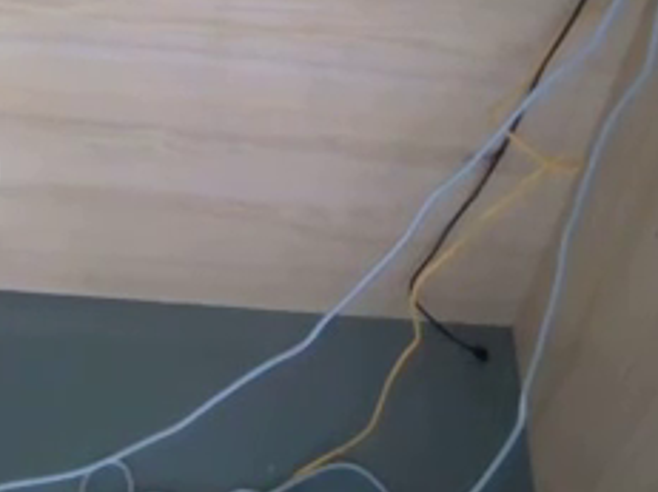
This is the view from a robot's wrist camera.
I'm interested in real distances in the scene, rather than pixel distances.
measured distance the spot at pixel (357, 265) to the spot at pixel (323, 470) ... 9.8 inches.
lens-to-spot at pixel (109, 86) distance ... 38.9 inches.
excess range of the spot at pixel (95, 314) relative to the spot at pixel (103, 118) ... 8.8 inches.
measured depth of the spot at pixel (479, 55) ... 37.5 inches.
depth reading for the spot at pixel (323, 470) ... 44.9 inches.
the spot at pixel (109, 86) / the spot at pixel (44, 359) distance ... 15.6 inches.
